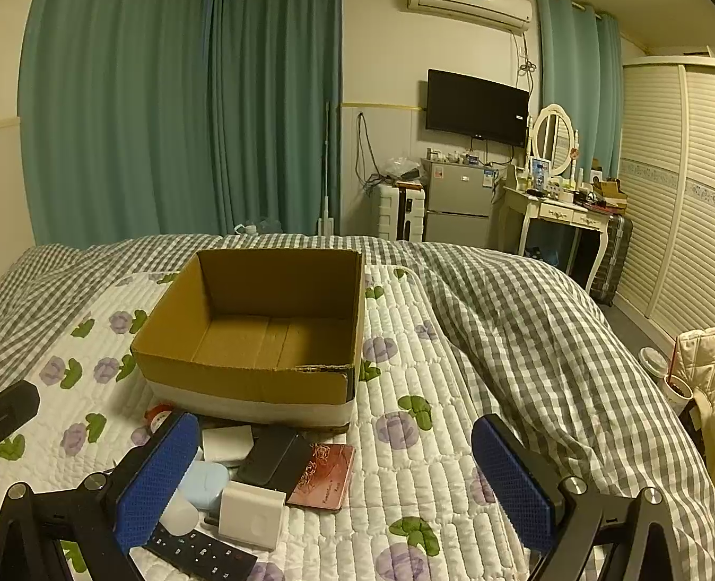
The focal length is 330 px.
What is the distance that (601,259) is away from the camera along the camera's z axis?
1.824 metres

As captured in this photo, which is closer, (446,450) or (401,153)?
(446,450)

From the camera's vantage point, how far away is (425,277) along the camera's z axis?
1.755 feet

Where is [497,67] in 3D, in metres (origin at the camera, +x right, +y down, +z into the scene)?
(0.997, -1.579, 1.746)

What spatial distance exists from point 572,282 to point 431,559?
0.458 meters

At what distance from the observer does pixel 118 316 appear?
0.406 meters

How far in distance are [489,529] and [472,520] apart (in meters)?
0.018

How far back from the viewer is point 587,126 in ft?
5.822

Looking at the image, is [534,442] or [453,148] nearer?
[534,442]

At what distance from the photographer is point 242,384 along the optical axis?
0.261 meters

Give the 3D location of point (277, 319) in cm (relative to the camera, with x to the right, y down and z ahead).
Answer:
(-11.4, 4.0, 45.4)

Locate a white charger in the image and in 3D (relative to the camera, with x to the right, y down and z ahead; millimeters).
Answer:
(250, 514), at (-81, 171, 199)

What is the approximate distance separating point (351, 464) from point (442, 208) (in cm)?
176.4

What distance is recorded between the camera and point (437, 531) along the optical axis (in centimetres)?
21.1

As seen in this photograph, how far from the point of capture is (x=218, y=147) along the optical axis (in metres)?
2.021

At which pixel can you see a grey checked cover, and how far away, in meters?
(523, 334), 0.352 meters

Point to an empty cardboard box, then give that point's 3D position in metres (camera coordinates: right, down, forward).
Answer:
[242,381], at (-0.098, 0.077, 0.259)

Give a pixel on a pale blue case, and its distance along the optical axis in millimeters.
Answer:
[205,485], 227 millimeters

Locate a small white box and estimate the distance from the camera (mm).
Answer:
[227, 442], 278 mm

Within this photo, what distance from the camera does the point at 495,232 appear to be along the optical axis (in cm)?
212.2

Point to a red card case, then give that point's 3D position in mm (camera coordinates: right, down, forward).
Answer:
[324,477], at (-28, 170, 264)

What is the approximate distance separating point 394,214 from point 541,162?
3.672 ft

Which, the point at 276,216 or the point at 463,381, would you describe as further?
the point at 276,216
